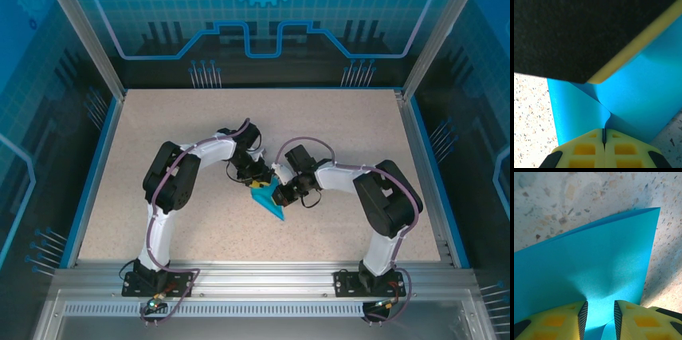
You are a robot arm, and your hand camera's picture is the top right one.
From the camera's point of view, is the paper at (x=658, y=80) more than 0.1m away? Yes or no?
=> no
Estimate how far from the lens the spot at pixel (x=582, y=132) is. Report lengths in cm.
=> It's about 10.2cm away.
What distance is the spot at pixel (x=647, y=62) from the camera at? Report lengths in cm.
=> I'd estimate 7.6cm.
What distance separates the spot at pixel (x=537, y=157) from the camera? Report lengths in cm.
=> The spot at pixel (x=537, y=157) sits about 13.6cm away.
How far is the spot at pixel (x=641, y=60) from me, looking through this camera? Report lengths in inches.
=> Estimated at 3.1in.
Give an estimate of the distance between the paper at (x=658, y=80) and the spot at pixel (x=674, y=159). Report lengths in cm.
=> About 4.6cm apart.
